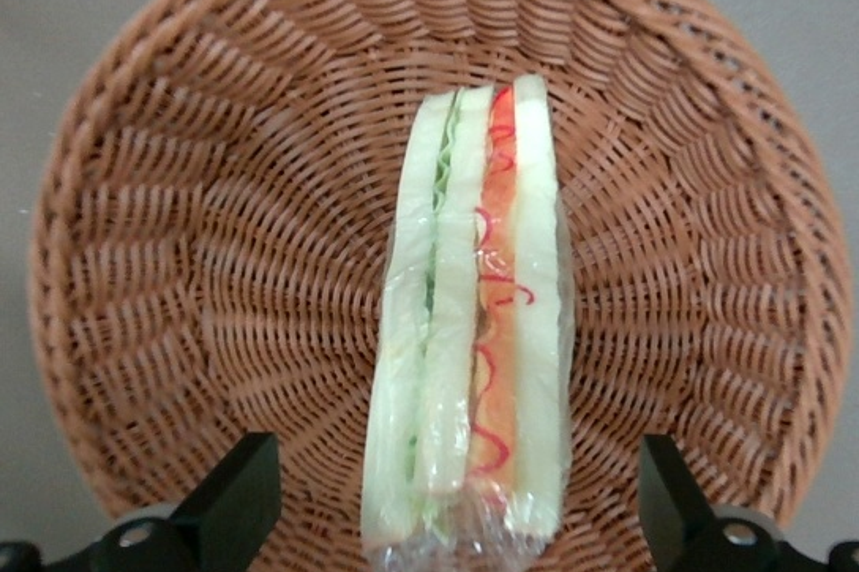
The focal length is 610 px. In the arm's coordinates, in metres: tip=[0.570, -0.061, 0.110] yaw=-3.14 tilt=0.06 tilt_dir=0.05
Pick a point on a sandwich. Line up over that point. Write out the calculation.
Sandwich: pixel (471, 342)
Spot straight below the gripper: (464, 442)
Gap right in the picture ≈ 0.002 m
Gap up in the picture ≈ 0.027 m
Picture right, in the arm's axes = (cos(yaw), sin(yaw)) = (cos(-3.14), sin(-3.14)) = (-1.000, -0.002)
Picture up, in the arm's axes = (-sin(yaw), cos(yaw)) = (0.002, -1.000)
Move = gap right × picture right + gap up × picture up = 0.002 × (-1.000, -0.002) + 0.027 × (0.002, -1.000) = (-0.002, -0.027) m
Target = tip + move = (0.570, -0.061) + (-0.002, -0.027) = (0.568, -0.088) m
Length of the move = √((-0.002)² + (-0.027)²) = 0.027 m
Lined up before moving (within 0.02 m)? 0.027 ≥ 0.02, so no
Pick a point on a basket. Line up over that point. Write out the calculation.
Basket: pixel (190, 255)
Spot straight below the gripper: (464, 442)
Gap right in the picture ≈ -0.129 m
Gap up in the picture ≈ 0.034 m
Picture right, in the arm's axes = (cos(yaw), sin(yaw)) = (cos(-3.14), sin(-3.14)) = (-1.000, -0.002)
Picture up, in the arm's axes = (-sin(yaw), cos(yaw)) = (0.002, -1.000)
Move = gap right × picture right + gap up × picture up = -0.129 × (-1.000, -0.002) + 0.034 × (0.002, -1.000) = (0.129, -0.034) m
Target = tip + move = (0.570, -0.061) + (0.129, -0.034) = (0.699, -0.095) m
Length of the move = √(0.129² + (-0.034)²) = 0.133 m
Lined up before moving (within 0.02 m)? 0.133 ≥ 0.02, so no
